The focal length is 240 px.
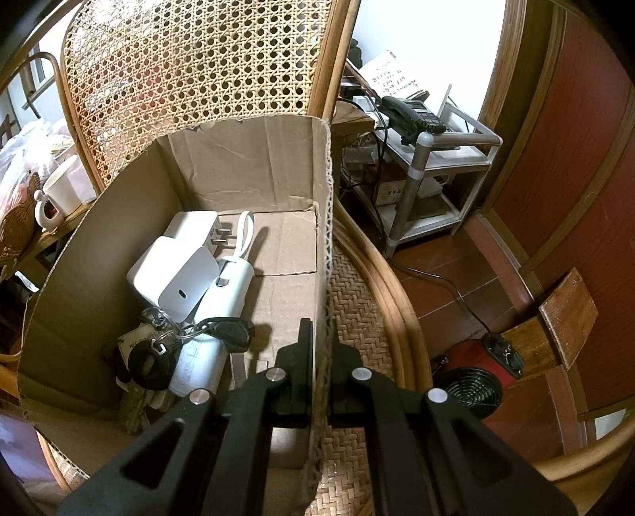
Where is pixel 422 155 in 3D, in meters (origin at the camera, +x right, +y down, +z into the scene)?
(0.224, -0.227, 0.443)

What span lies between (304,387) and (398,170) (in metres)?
0.733

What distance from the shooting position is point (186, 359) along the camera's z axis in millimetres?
132

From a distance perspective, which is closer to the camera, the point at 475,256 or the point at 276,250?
the point at 276,250

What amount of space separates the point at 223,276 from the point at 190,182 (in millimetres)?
116

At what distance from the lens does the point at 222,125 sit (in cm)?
17.3

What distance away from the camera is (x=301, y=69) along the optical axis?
18.3cm

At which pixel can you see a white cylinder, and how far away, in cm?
[222, 309], 15.7 cm

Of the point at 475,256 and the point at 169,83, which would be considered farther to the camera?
the point at 475,256

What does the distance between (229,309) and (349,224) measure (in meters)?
0.137

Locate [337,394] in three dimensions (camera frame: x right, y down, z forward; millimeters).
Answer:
(7, 42, 71)

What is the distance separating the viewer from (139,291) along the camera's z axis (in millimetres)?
138

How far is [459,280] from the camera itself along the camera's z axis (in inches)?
28.36

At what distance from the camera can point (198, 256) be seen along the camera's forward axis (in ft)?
0.506

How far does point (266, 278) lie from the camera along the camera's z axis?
202 millimetres

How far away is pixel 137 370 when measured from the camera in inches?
4.52

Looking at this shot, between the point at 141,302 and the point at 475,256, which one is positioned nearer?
the point at 141,302

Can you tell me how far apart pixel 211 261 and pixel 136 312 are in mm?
89
